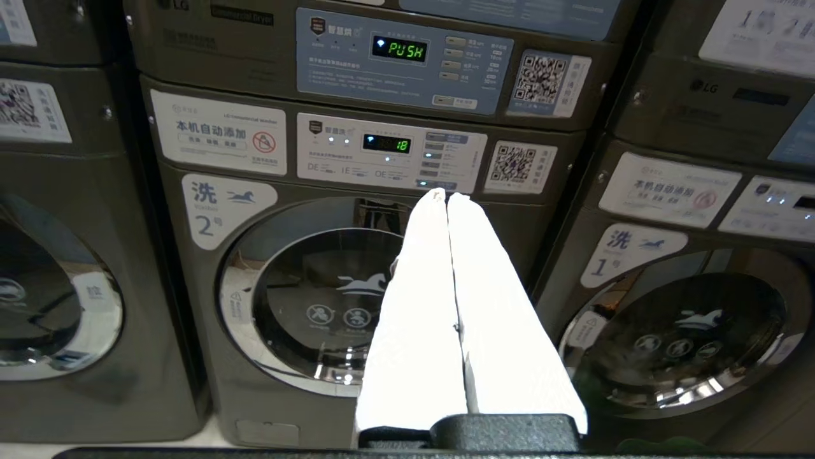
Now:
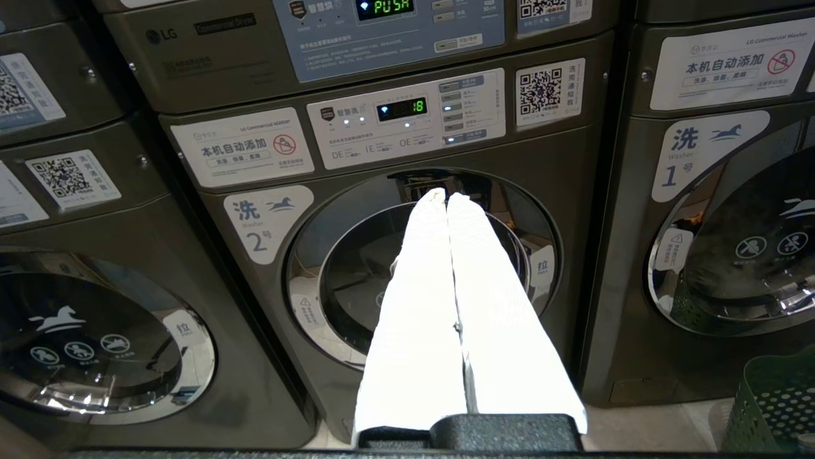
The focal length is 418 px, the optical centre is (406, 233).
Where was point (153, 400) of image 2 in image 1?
[33, 359]
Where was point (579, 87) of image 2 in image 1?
[546, 170]
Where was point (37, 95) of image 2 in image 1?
[10, 14]
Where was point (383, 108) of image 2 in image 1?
[370, 138]
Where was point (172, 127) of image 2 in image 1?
[152, 91]
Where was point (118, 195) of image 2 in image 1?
[68, 139]
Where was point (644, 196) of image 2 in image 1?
[574, 278]
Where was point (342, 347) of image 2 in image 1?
[255, 346]
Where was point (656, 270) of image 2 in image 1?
[567, 344]
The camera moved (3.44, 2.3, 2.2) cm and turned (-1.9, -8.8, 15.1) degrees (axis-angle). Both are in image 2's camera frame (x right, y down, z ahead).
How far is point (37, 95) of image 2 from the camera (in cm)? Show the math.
Same point in image 1: (10, 14)
Lens distortion: small
Without the rotation = (10, 14) rotated by (1.9, 8.8, -15.1) degrees = (75, 116)
Disparity in x = 75 - 37 = 38 px
Pixels from centre = 75 - 406 = -331 px
Depth = (focal length * move right - pixels from centre * move ahead) / disparity = (418 * 3.44 - (-331) * 2.2) / 38 = (1437.92 - (-728.2)) / 38 = 2166.12 / 38 = 57.0 cm
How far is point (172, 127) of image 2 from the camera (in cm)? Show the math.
Same point in image 1: (152, 91)
Lens distortion: small
Without the rotation = (152, 91) rotated by (1.9, 8.8, -15.1) degrees = (204, 146)
Disparity in x = 204 - 172 = 32 px
Pixels from centre = 204 - 406 = -202 px
Depth = (focal length * move right - pixels from centre * move ahead) / disparity = (418 * 3.44 - (-202) * 2.2) / 32 = (1437.92 - (-444.4)) / 32 = 1882.32 / 32 = 58.8 cm
